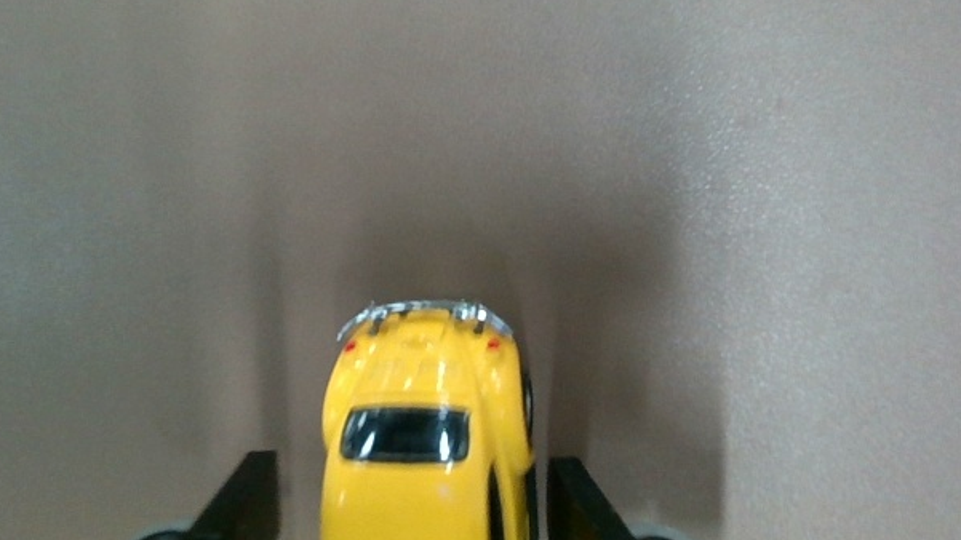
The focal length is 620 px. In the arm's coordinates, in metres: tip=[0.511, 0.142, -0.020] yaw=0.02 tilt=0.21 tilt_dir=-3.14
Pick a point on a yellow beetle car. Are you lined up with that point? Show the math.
Yellow beetle car: at (429, 536)
Going straight down, the gripper lands at: (415, 474)
Error right in the picture ≈ 0.018 m
Error up in the picture ≈ 0.016 m (measured parallel to the ground, though from here the point appears below the landing spot)
Picture right, in the arm's axes = (cos(yaw), sin(yaw)) = (cos(0.02), sin(0.02)) = (1.000, 0.020)
Picture up, in the arm's axes = (-sin(yaw), cos(yaw)) = (-0.020, 1.000)
Move = error right × picture right + error up × picture up = 0.018 × (1.000, 0.020) + 0.016 × (-0.020, 1.000) = (0.018, 0.016) m
Goal = tip + move = (0.511, 0.142) + (0.018, 0.016) = (0.529, 0.158) m
Distance to move = √(0.018² + 0.016²) = 0.024 m
Lined up (within 0.02 m)? 0.024 ≥ 0.02, so no
